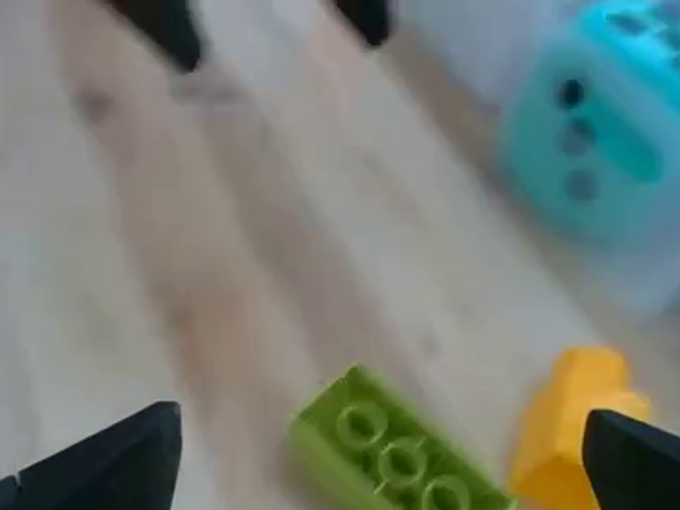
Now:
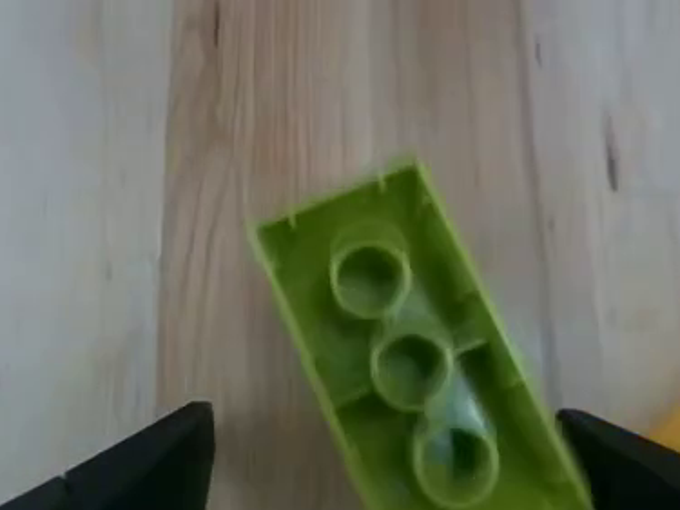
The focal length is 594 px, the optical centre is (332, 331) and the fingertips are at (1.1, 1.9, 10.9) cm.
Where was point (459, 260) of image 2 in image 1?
[397, 404]
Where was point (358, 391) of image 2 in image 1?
[379, 485]
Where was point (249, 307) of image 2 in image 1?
[273, 480]
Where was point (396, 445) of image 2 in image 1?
[406, 507]
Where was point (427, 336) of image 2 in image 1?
[399, 446]
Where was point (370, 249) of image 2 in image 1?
[352, 413]
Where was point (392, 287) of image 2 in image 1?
[370, 429]
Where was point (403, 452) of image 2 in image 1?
[411, 509]
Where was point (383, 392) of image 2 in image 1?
[389, 482]
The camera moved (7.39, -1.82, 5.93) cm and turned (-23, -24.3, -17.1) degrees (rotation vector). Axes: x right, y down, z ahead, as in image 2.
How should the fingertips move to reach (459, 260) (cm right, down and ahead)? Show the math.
Match in image 1: (397, 404)
Lens distortion: small
Corrected for the turn = (397, 404) rotated by (23, 24.3, 17.1) degrees = (697, 216)
Shift in x = 697 - 459 = 238 px
Pixels from centre = 697 - 332 = 365 px
Depth = (focal length * move right - pixels from centre * move ahead) / shift = (594 * 7.39 - 365 * 5.93) / 238 = (4389.66 - 2164.45) / 238 = 2225.21 / 238 = 9.3 cm
Right of the camera = (x - centre x) * depth / focal length = (459 - 332) * 9.3 / 594 = 2.0 cm
Down from the camera = (y - centre y) * depth / focal length = (260 - 331) * 9.3 / 594 = -1.1 cm
From the fingertips = (right, down, depth) - fingertips = (2.0, -1.1, 9.3) - (1.1, 1.9, 10.9) = (0.9, -3.0, -1.6) cm
Between the fingers? no
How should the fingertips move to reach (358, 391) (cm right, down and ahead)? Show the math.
Match in image 1: (379, 485)
Lens distortion: small
Corrected for the turn = (379, 485) rotated by (23, 24.3, 17.1) degrees = (635, 295)
Shift in x = 635 - 358 = 277 px
Pixels from centre = 635 - 332 = 303 px
Depth = (focal length * move right - pixels from centre * move ahead) / shift = (594 * 7.39 - 303 * 5.93) / 277 = (4389.66 - 1796.79) / 277 = 2592.87 / 277 = 9.4 cm
Right of the camera = (x - centre x) * depth / focal length = (358 - 332) * 9.4 / 594 = 0.4 cm
Down from the camera = (y - centre y) * depth / focal length = (391 - 331) * 9.4 / 594 = 0.9 cm
From the fingertips = (right, down, depth) - fingertips = (0.4, 0.9, 9.4) - (1.1, 1.9, 10.9) = (-0.7, -1.0, -1.5) cm
Between the fingers? maybe
